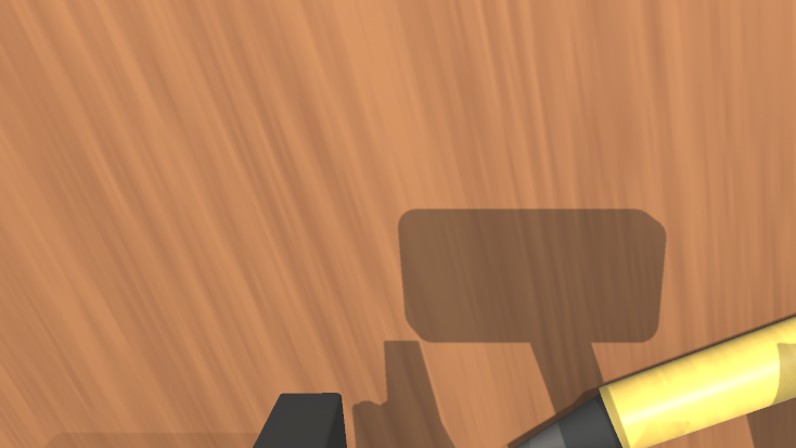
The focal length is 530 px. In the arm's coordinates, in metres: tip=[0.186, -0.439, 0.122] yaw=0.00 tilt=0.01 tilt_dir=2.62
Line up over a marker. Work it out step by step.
Marker: at (736, 376)
Spot straight below the gripper: (557, 263)
Offset right in the image: about 0.046 m
Offset up in the image: about -0.025 m
Image right, in the arm's axes = (cos(yaw), sin(yaw)) = (cos(0.00), sin(0.00)) = (1.000, 0.000)
Image up, in the arm's axes = (-sin(yaw), cos(yaw)) = (0.000, 1.000)
Move = offset right * image right + offset up * image up = 0.046 * (1.000, 0.000) + (-0.025) * (0.000, 1.000) = (0.046, -0.025) m
Target = tip + move = (0.186, -0.439) + (0.046, -0.025) = (0.232, -0.464) m
Distance to move = sqrt(0.046^2 + (-0.025)^2) = 0.052 m
Lined up already (within 0.02 m)? 0.052 >= 0.02, so no
